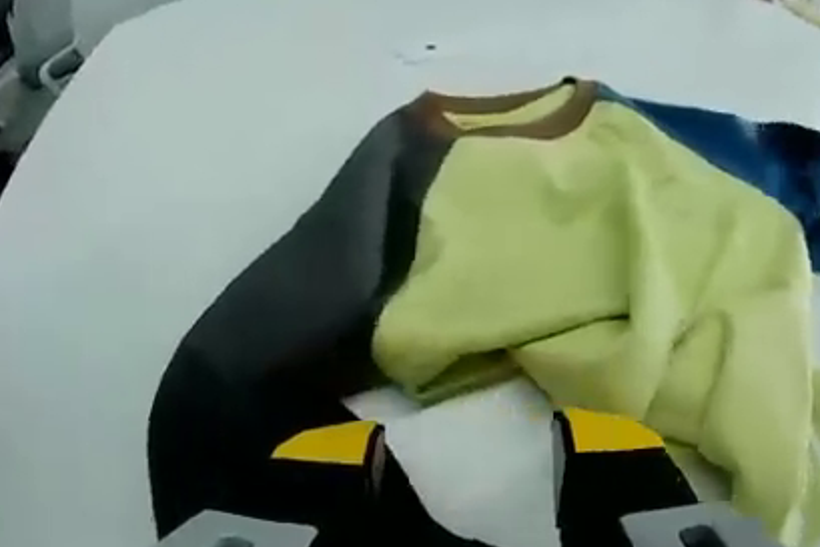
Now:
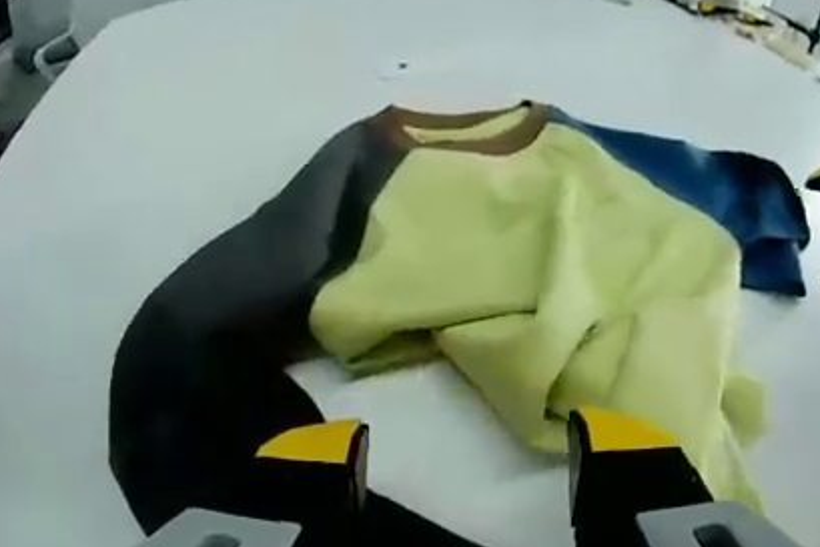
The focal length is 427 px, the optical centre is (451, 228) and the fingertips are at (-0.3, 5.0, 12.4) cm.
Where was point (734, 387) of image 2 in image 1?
[816, 382]
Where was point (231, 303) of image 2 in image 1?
[281, 336]
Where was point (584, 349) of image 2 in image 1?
[674, 357]
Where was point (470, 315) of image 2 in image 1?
[548, 329]
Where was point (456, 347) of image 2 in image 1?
[536, 365]
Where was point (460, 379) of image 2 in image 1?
[540, 397]
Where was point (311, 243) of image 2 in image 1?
[363, 255]
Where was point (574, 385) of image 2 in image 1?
[666, 397]
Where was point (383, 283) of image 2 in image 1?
[448, 298]
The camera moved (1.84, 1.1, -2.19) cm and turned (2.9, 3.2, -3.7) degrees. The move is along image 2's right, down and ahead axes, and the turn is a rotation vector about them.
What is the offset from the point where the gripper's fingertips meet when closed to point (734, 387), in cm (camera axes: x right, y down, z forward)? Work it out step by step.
Match in image 1: (816, 382)
Lens distortion: too large to triangulate
Depth by eye ~ 17.9 cm
Right of the camera ~ 15.1 cm
Down from the camera ~ 8.5 cm
From the fingertips = (right, down, depth) - fingertips = (15.1, 8.5, 17.9) - (-0.3, 5.0, 12.4) = (15.4, 3.5, 5.5) cm
Would the fingertips close on that exact spot? no
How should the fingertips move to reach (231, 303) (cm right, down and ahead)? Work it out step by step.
Match in image 1: (281, 336)
Lens distortion: noticeable, but triangulation still works here
Corrected for the turn = (281, 336) rotated by (-2.9, -3.2, 3.7) degrees = (242, 350)
Disparity in y = 350 - 303 = 47 px
Pixels from centre = 350 - 228 = 122 px
Depth = (focal length * move down - pixels from centre * move ahead) / disparity = (427 * 1.1 - 122 * (-2.19)) / 47 = (469.7 - (-267.18)) / 47 = 736.88 / 47 = 15.7 cm
Right of the camera ~ -9.0 cm
Down from the camera ~ 3.1 cm
From the fingertips = (right, down, depth) - fingertips = (-9.0, 3.1, 15.7) - (-0.3, 5.0, 12.4) = (-8.7, -1.9, 3.3) cm
Would the fingertips close on that exact spot? no
